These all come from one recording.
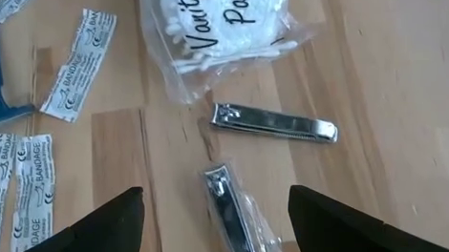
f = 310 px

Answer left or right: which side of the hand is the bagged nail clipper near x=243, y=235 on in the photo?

Right

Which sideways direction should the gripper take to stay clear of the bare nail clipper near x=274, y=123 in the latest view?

Left

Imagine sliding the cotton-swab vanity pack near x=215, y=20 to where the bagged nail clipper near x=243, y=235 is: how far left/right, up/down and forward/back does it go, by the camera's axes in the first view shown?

1.5 cm to the right / 13.0 cm down / 1.4 cm back

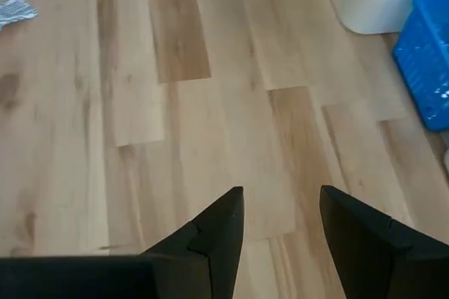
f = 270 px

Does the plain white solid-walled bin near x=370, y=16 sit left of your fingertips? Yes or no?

No

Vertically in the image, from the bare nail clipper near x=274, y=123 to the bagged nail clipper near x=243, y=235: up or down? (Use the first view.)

Down

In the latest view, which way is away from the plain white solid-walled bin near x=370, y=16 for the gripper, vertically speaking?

Down

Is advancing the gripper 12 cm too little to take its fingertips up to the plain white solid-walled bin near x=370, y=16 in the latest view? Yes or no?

Yes

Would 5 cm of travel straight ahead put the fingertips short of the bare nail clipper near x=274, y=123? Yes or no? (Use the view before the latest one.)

Yes

